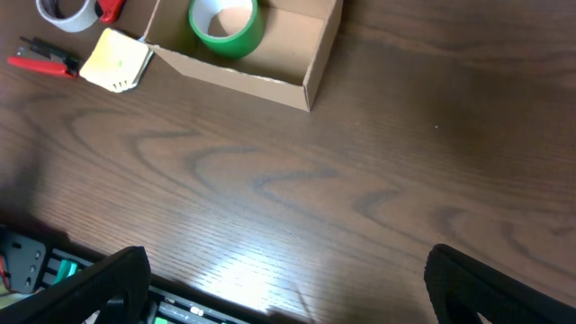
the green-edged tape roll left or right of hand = left
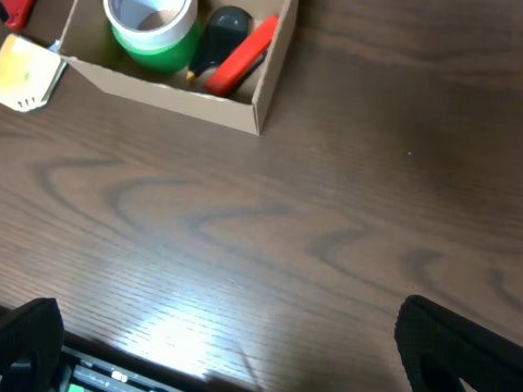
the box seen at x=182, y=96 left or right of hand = left
